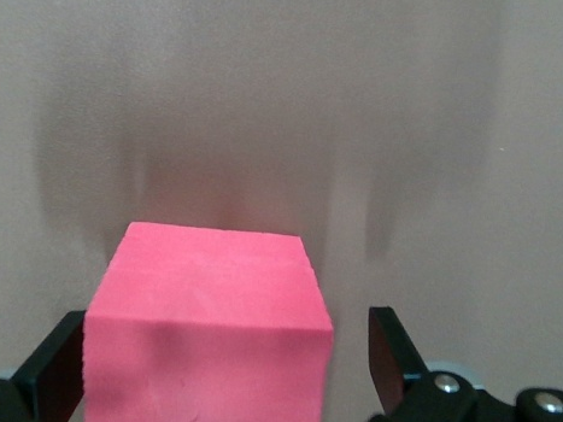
[INFO] range to the red block near (211,338) from gripper tips: 5.9 centimeters
